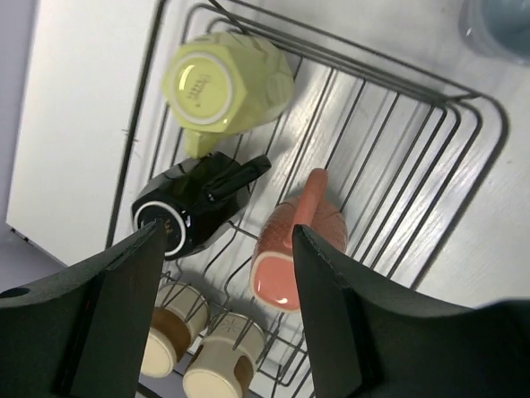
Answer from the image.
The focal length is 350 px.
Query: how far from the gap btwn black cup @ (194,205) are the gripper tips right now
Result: roughly 0.138 m
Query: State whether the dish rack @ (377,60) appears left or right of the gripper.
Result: right
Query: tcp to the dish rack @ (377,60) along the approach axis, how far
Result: roughly 0.212 m
